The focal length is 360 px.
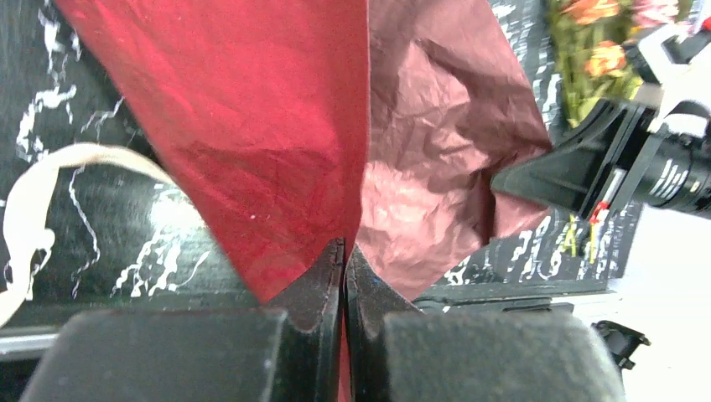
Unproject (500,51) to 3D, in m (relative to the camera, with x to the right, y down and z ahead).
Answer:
(0.126, -0.128, 0.299)

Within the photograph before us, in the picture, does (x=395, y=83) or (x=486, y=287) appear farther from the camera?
(x=486, y=287)

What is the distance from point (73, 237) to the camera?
260 millimetres

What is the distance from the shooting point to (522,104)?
31.5 centimetres

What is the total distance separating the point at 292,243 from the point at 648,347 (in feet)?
1.625

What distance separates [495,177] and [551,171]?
4.7 centimetres

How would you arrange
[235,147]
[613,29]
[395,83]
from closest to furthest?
1. [235,147]
2. [395,83]
3. [613,29]

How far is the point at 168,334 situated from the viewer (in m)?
0.032

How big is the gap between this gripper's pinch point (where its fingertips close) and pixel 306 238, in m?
0.163

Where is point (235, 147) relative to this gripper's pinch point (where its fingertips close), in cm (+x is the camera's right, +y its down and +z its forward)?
(-8.5, -6.1, 12.9)

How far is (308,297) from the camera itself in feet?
0.282

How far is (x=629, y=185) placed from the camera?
28.8cm

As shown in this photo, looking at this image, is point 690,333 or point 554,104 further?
point 690,333

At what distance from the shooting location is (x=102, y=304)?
279 millimetres

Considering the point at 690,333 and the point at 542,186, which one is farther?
the point at 690,333

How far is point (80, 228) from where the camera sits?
26.1 centimetres

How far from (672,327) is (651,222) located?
202mm

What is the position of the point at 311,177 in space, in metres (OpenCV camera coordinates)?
(-0.030, -0.022, 0.288)

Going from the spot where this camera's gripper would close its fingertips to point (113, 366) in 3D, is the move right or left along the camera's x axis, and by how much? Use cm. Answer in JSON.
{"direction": "left", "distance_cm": 1.7}

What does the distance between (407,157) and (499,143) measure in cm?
8.8

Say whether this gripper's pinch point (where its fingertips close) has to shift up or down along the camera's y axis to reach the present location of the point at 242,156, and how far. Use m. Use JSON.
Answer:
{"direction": "up", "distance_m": 0.055}

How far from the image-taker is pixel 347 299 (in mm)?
92

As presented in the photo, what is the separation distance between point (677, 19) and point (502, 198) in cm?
36.8

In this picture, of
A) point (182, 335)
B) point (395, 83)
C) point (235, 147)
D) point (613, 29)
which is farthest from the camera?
point (613, 29)

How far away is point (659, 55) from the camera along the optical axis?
10.80 inches

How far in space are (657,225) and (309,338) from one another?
90.8 centimetres

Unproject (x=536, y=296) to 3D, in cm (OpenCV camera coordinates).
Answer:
(30.8, 15.1, 59.2)
